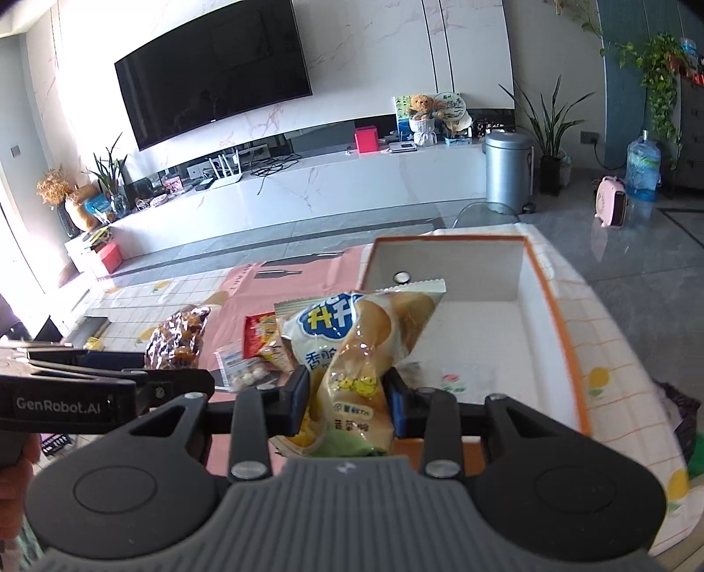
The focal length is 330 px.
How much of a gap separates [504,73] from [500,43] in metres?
0.196

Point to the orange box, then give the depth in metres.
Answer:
(559,317), 0.284 metres

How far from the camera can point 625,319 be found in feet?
2.790

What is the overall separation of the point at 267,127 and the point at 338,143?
17.35 inches

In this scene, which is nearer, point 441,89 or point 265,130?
point 441,89

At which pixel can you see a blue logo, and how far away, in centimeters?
(337, 314), 13.8 centimeters

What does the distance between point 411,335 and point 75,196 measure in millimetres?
2690

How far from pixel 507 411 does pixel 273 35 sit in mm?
1912

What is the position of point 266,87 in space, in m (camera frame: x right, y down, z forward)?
(-0.443, -1.139, 1.503)

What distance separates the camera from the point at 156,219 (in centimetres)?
184.1

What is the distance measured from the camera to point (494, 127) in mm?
1592

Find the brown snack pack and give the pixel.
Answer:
(176, 343)

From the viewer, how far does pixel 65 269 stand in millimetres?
2068

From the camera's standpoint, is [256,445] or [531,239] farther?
[531,239]

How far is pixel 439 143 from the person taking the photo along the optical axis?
5.427 ft

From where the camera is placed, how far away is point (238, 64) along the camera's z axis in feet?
4.616

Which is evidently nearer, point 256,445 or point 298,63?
point 256,445

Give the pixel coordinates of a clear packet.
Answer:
(458, 379)

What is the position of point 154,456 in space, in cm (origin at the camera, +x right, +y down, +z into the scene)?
(-4.0, 3.3, 5.5)

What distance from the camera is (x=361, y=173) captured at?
66.03 inches

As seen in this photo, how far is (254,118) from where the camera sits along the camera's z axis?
5.589 feet
